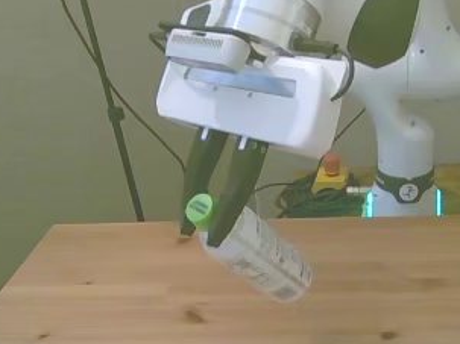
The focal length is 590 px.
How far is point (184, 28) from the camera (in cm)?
55.3
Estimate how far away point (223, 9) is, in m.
0.51
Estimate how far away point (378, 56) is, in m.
0.60
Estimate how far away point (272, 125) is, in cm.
49.4
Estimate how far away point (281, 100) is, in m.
0.49
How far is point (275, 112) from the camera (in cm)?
49.4
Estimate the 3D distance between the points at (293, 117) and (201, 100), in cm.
11.2
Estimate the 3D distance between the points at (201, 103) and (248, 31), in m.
0.08
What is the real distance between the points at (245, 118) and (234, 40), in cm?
7.1
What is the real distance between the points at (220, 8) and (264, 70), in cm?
7.0
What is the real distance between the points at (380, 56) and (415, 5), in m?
0.06
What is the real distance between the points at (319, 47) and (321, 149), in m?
0.09
